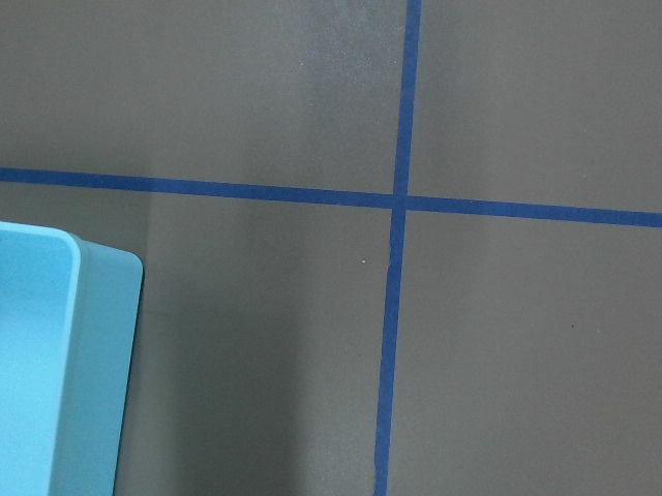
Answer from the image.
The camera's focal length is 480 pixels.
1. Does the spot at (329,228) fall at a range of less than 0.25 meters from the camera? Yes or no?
no
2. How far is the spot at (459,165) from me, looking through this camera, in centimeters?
34.0
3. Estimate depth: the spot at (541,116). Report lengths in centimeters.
34.0
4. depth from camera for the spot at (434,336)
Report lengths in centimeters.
33.5
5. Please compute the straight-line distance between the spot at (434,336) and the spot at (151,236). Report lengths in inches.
8.4
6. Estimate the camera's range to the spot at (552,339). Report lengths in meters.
0.334
